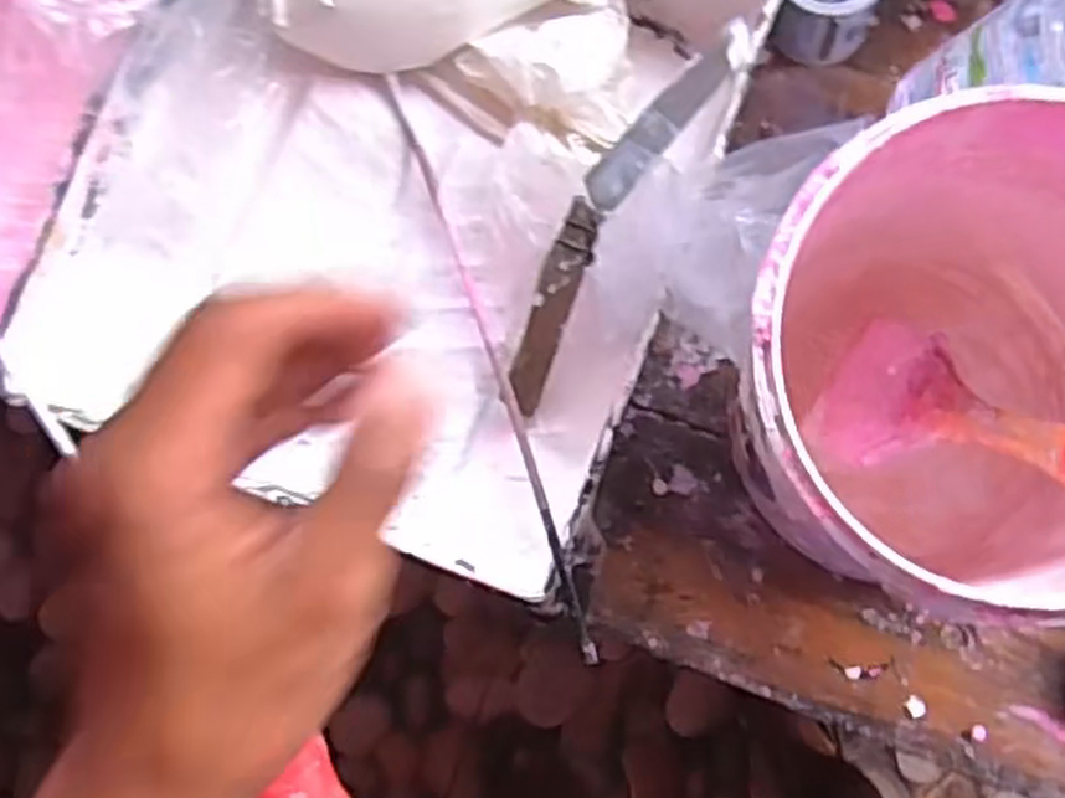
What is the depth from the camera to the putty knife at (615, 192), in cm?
46.7
